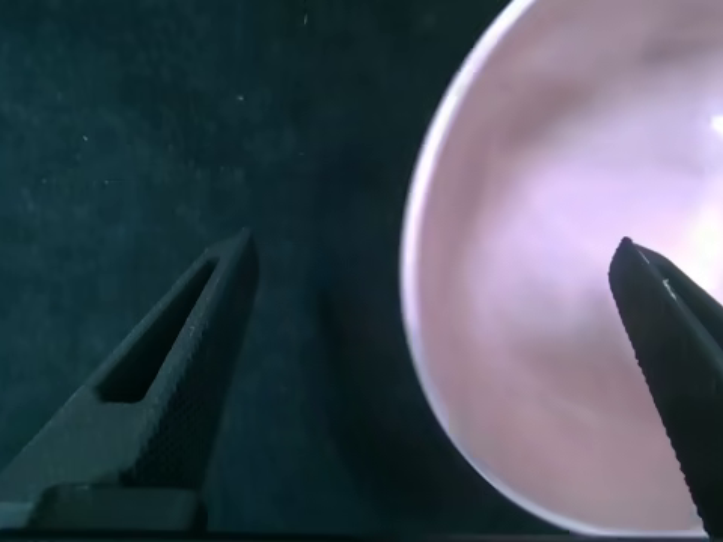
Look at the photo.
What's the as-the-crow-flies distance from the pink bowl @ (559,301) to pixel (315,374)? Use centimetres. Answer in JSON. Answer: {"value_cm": 9.0}
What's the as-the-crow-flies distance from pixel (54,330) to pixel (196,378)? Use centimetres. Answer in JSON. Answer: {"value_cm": 11.1}
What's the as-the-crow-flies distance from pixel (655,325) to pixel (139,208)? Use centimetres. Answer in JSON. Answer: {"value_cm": 15.3}
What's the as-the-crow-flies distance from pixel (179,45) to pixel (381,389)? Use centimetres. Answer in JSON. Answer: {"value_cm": 13.3}
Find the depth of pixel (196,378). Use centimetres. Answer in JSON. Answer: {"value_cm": 9.0}
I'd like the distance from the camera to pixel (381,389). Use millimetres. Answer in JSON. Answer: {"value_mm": 184}
